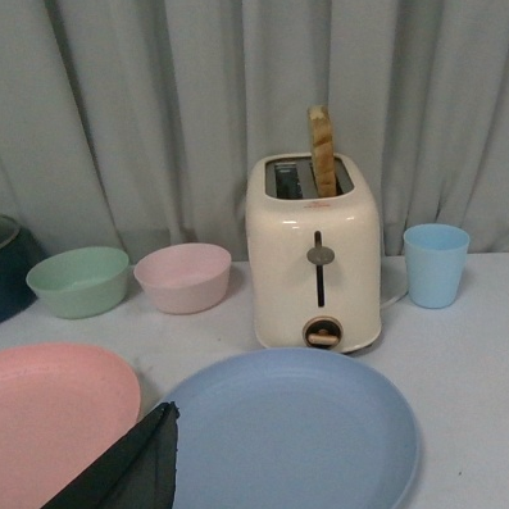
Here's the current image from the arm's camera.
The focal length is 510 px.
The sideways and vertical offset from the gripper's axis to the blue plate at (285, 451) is 4.1cm to the left and 26.2cm down.
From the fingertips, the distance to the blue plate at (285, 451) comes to 34.9cm.
